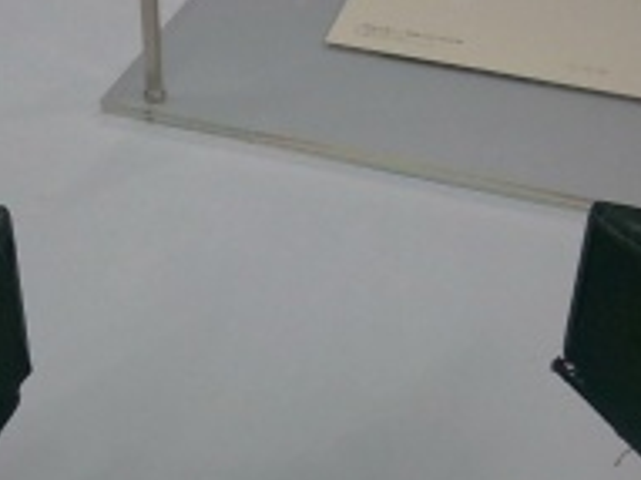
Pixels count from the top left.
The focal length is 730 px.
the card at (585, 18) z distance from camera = 13 inches
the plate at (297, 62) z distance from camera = 11 inches
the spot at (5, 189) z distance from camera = 9 inches
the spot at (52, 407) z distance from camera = 6 inches
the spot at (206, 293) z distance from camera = 8 inches
